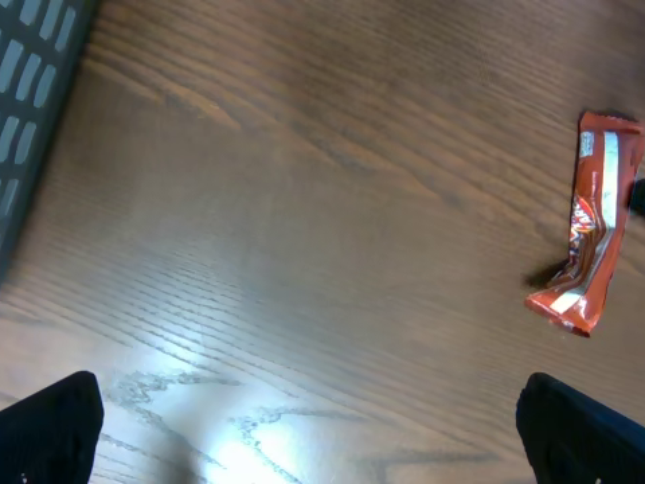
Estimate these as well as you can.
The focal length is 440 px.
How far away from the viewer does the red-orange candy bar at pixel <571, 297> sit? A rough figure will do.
32 cm
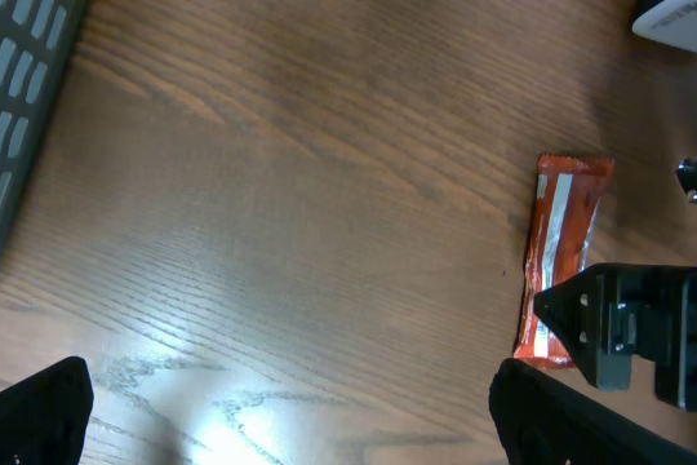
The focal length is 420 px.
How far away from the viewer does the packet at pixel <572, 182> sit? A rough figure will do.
34 cm
